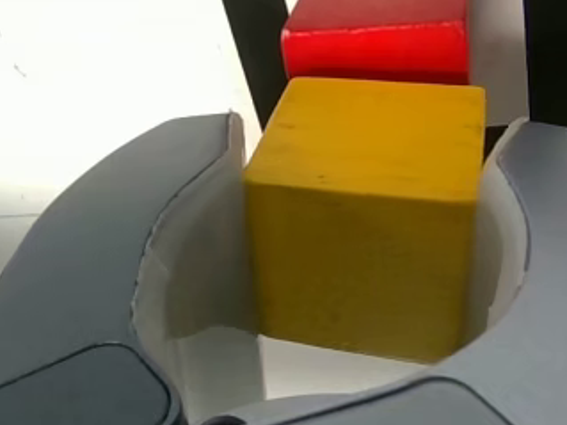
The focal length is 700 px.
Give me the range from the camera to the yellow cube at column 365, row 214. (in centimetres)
11.4 cm.

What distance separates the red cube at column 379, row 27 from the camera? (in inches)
5.9 in.

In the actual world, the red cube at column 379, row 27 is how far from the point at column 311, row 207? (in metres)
0.053 m.

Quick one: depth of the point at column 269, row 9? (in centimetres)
19.3 cm.

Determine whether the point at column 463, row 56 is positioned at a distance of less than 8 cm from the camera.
No.

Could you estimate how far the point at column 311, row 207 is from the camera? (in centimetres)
11.7 cm.

